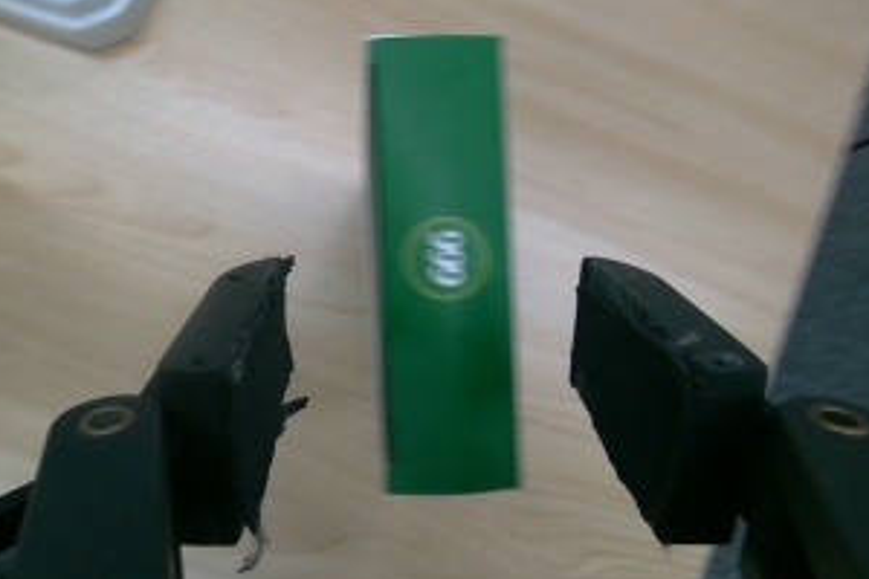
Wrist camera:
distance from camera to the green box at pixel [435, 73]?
12.5 centimetres, roughly.

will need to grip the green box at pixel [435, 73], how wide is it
Roughly 2.6 centimetres.

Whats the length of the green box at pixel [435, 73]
It's about 9.0 centimetres long.

